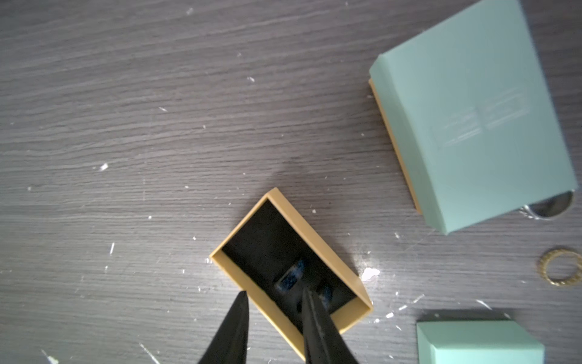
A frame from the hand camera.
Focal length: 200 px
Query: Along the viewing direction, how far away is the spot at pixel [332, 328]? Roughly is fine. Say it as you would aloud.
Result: seven centimetres
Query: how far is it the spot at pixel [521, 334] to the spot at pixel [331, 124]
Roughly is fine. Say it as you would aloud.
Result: fifteen centimetres
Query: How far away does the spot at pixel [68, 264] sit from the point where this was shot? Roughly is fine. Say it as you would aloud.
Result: seventeen centimetres
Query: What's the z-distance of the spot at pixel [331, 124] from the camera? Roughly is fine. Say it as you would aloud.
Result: twelve centimetres
